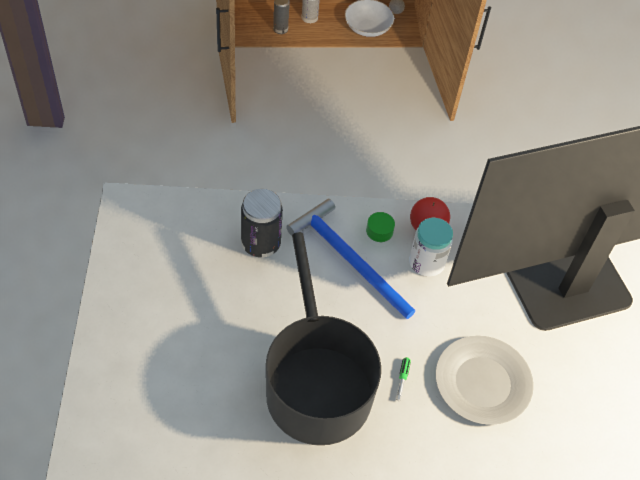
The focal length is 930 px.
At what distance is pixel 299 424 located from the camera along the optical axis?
158.2cm

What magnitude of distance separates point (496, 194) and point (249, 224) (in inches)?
19.85

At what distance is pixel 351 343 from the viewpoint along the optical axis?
1698mm

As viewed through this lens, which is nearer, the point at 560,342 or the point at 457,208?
the point at 560,342

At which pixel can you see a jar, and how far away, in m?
(261,223), 1.766 m

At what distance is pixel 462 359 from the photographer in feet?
5.745

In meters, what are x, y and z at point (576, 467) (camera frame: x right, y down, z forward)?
(0.454, 0.403, 1.649)

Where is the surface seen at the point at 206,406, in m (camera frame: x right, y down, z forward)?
(-0.203, 0.298, 1.669)

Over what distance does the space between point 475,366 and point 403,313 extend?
6.61 inches

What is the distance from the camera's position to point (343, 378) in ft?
5.625

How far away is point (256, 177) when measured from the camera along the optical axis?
2.921 meters

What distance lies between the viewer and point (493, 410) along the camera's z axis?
169.3 cm

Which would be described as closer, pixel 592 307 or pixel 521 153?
pixel 521 153

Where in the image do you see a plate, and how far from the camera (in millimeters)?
[484, 380], 1731 millimeters

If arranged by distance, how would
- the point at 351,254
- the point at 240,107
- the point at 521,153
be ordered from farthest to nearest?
the point at 240,107 → the point at 351,254 → the point at 521,153

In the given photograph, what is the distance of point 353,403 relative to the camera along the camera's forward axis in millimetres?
1687

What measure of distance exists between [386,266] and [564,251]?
0.350 meters

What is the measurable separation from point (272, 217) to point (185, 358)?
308 millimetres

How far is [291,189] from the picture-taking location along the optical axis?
2903 millimetres
